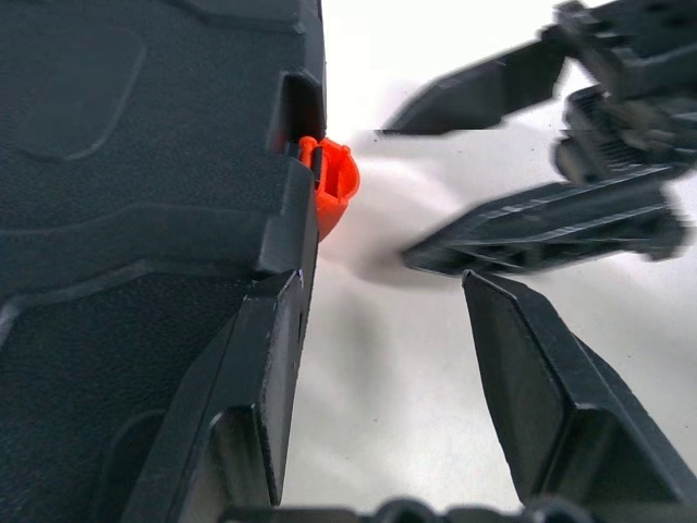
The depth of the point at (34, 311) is 90 mm.
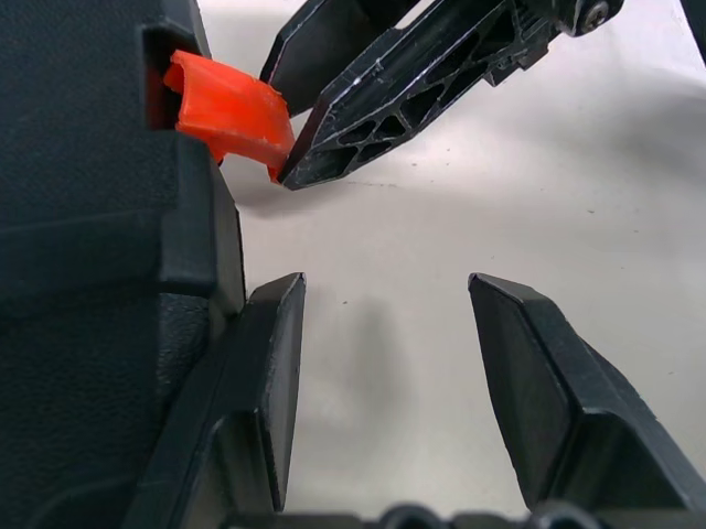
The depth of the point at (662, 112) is 207 mm.
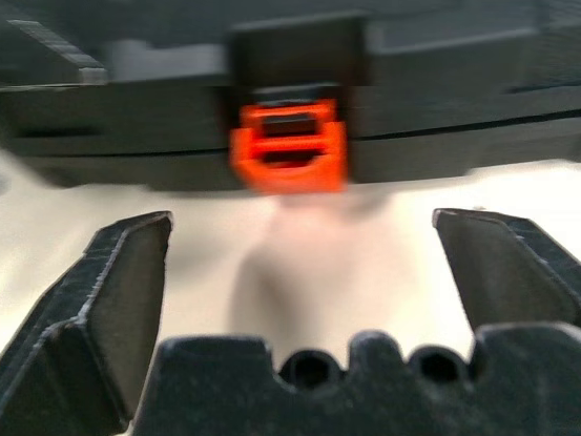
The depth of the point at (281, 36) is 97 mm.
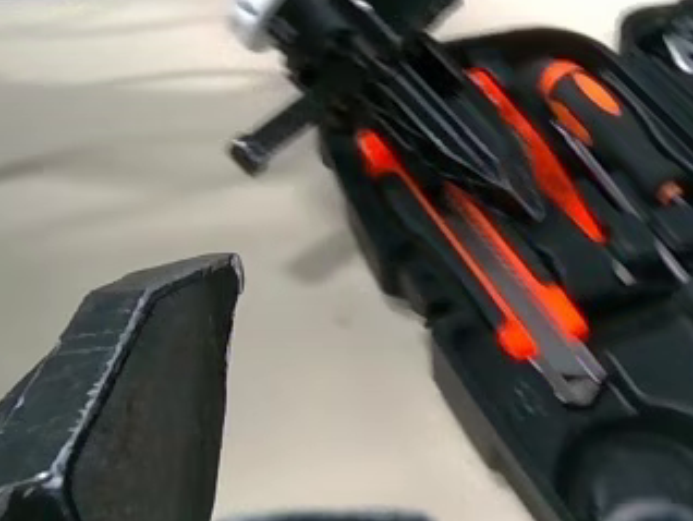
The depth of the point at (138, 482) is 71 mm.
